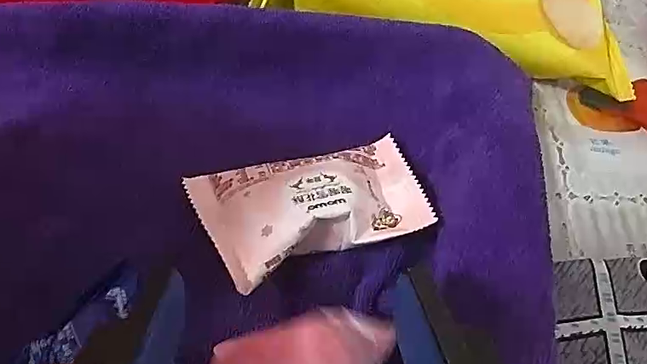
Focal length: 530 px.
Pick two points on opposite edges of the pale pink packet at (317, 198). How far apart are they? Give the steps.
True size ≈ 7.3 cm
Opposite edges: (210, 238), (407, 165)
Apparent size = √((407 − 210)² + (238 − 165)²) = 210 px
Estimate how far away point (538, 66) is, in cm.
22.2
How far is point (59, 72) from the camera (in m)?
0.228
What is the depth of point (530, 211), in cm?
15.3
